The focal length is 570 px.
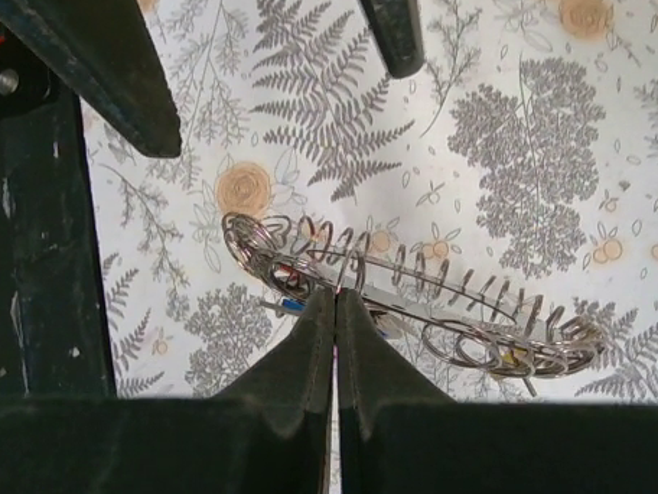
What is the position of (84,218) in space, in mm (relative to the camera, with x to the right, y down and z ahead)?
(-176, -20, 410)

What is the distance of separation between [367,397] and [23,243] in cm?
41.2

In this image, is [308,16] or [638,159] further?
[308,16]

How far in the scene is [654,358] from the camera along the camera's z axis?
303mm

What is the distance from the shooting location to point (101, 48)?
100 mm

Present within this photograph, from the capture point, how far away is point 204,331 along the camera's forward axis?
37.4 centimetres

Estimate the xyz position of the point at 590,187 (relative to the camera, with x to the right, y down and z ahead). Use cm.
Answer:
(15.1, -3.5, 32.1)

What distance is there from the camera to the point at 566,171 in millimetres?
325

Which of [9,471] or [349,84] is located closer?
[9,471]

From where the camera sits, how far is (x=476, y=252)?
0.33 m

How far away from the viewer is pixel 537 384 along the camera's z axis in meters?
0.32

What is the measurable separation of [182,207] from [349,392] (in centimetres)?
32.5

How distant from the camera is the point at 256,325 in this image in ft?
1.20

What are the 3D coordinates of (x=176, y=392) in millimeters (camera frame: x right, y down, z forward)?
(-99, 94, 374)

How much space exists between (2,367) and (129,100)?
38.2 centimetres

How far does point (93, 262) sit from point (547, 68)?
12.95 inches

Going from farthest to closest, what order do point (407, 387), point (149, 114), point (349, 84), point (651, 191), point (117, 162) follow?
point (117, 162) → point (349, 84) → point (651, 191) → point (149, 114) → point (407, 387)

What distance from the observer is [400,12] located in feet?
0.30

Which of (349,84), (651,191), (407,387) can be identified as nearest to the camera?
(407,387)

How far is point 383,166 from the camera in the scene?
354 millimetres

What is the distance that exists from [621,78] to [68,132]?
1.245 feet

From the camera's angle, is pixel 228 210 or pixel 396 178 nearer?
pixel 396 178

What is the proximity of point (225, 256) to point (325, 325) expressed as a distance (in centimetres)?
27.0
